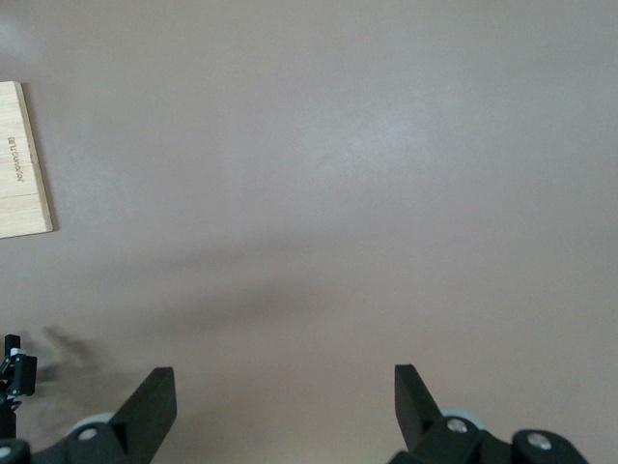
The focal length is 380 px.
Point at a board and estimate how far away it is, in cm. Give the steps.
Location: (24, 210)
Endpoints: (26, 108), (26, 234)
Size in the image = 234 − 108 = 126 px
True size ≈ 20.1 cm
Depth = focal length × true size ÷ size in the image = 380 × 20.1 ÷ 126 = 60.6 cm
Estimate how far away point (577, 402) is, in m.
0.661
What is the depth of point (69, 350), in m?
0.652
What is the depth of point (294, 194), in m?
0.614
